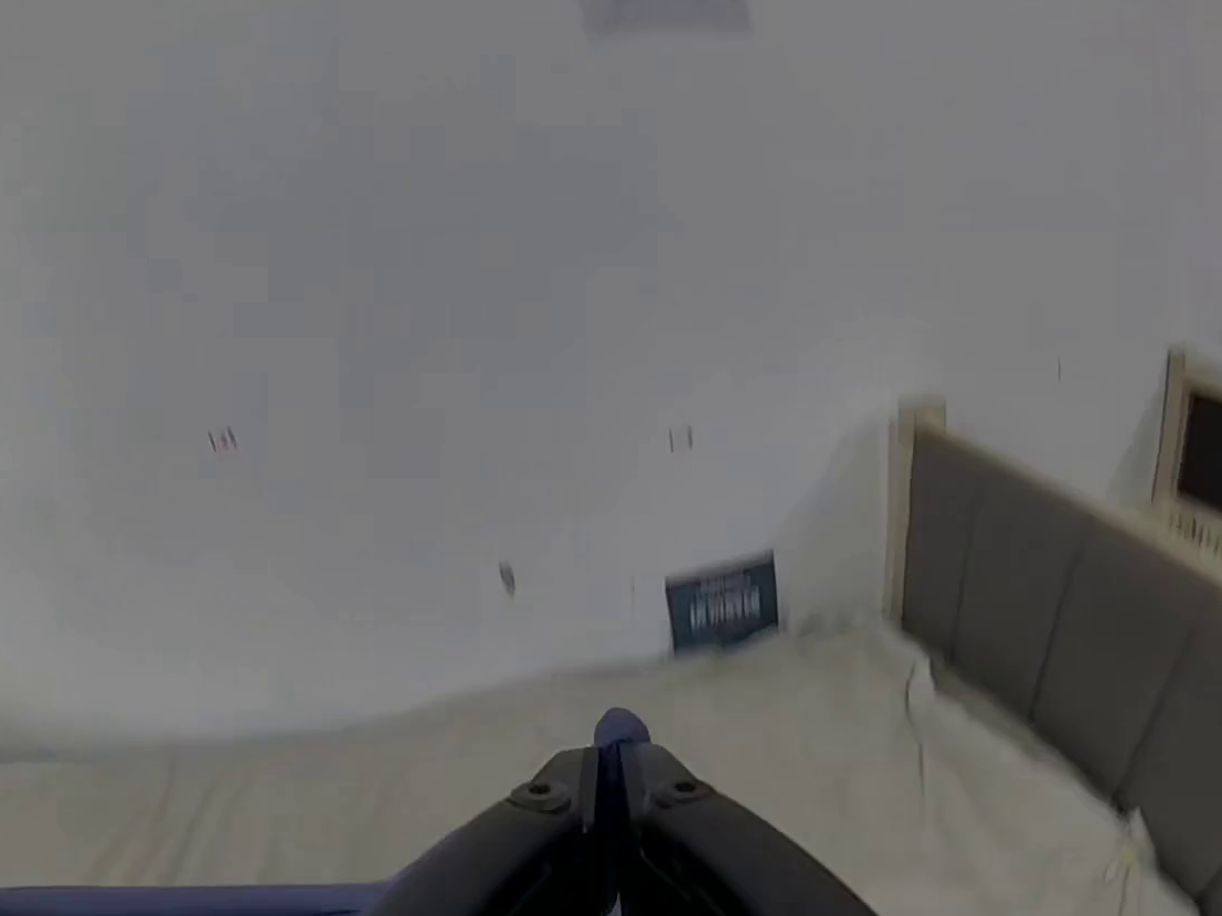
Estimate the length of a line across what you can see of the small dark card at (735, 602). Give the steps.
Actual size ≈ 17.6 cm
Edges: (669, 620), (776, 592)
Size in pixels = sqrt((776 - 669)^2 + (620 - 592)^2) = 111 px
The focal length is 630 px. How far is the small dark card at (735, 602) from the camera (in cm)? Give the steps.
Distance = focal length * actual size / size in pixels = 630 * 17.6 / 111 = 99.9 cm
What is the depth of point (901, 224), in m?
0.808
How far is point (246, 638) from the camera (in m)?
0.801
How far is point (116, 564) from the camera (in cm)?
71.6
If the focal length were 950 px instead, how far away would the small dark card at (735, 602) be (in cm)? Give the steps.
Distance = focal length * actual size / size in pixels = 950 * 17.6 / 111 = 150.6 cm
